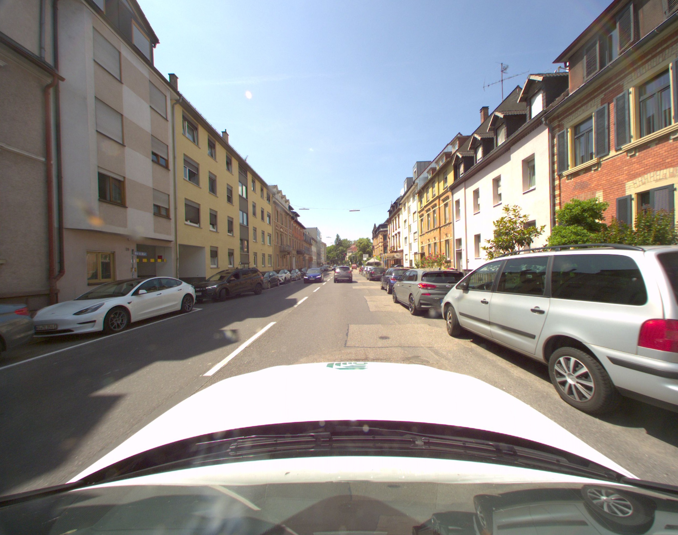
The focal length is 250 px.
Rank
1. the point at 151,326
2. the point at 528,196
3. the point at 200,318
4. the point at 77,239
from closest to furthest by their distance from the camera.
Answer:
1. the point at 151,326
2. the point at 200,318
3. the point at 77,239
4. the point at 528,196

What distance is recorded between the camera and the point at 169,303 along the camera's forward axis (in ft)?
28.5

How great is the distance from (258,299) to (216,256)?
9.02 meters

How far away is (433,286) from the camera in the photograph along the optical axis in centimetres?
737

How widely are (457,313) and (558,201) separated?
31.1 feet

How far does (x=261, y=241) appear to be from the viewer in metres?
30.3

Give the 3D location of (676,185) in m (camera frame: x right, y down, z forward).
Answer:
(9.04, -2.17, 6.90)

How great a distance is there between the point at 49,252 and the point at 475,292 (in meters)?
12.9

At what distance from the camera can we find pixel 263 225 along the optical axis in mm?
31158

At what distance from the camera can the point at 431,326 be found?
7322 mm

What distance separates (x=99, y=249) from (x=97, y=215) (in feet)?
4.88

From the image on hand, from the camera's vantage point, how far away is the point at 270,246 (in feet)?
113

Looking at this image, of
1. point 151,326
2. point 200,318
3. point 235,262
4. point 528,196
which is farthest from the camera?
point 235,262

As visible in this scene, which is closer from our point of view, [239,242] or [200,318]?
[200,318]

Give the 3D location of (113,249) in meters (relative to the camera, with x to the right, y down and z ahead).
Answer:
(-9.86, -0.70, 10.86)

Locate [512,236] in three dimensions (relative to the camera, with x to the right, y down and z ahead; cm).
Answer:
(647, -113, 972)

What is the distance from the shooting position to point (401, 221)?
43084 mm

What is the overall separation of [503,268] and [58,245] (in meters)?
13.3

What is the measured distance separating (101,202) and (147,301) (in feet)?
17.9

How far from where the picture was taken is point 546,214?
1129 cm

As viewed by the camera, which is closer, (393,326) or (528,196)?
(393,326)

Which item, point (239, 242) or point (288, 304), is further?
point (239, 242)

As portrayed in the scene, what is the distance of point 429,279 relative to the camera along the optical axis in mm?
7415
